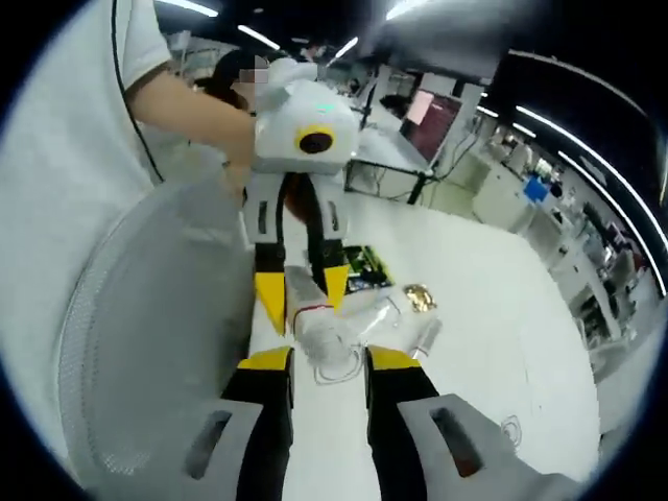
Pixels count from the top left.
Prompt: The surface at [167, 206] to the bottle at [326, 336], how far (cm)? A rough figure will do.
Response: 25

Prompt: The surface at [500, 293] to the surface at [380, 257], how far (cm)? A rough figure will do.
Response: 38

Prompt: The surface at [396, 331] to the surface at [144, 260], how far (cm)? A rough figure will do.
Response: 38

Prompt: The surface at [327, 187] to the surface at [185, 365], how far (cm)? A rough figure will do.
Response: 28

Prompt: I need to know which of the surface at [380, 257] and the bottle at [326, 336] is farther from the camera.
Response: surface at [380, 257]

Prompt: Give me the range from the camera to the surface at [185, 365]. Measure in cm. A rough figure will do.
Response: 21

